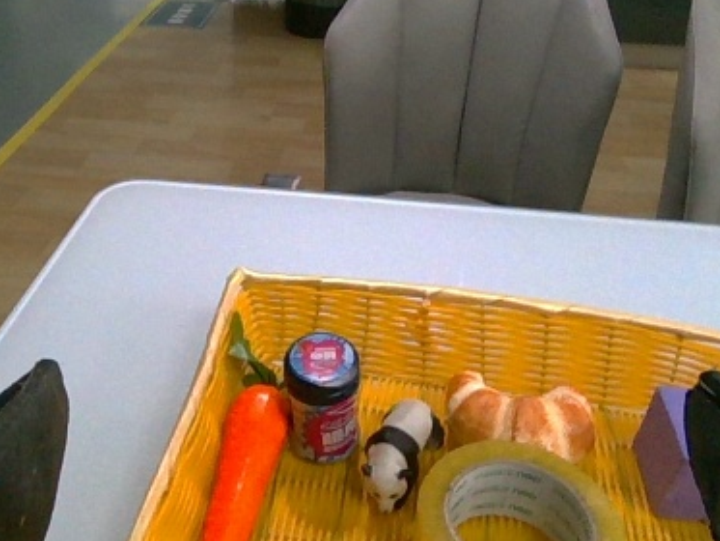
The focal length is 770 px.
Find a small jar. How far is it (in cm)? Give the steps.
Pixel: (323, 360)
Endpoints: (322, 331), (322, 462)
Span in pixels = 462 - 331 = 131 px
Actual span ≈ 8.7 cm
Depth = focal length × actual span / span in pixels = 770 × 8.7 / 131 = 51.1 cm
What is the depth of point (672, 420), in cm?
46.4
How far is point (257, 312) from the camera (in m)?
0.573
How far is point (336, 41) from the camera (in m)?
1.035
